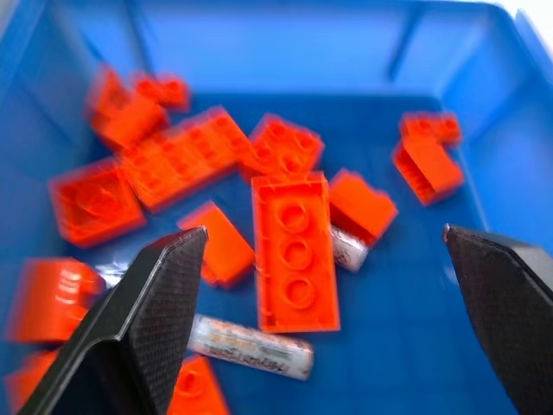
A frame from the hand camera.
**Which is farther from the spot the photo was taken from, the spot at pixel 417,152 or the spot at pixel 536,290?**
the spot at pixel 417,152

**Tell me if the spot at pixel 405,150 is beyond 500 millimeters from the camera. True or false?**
false

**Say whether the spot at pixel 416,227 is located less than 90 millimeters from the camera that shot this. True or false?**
false

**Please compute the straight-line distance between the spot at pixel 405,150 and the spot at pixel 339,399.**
129 millimeters

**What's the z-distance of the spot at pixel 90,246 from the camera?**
160 millimeters

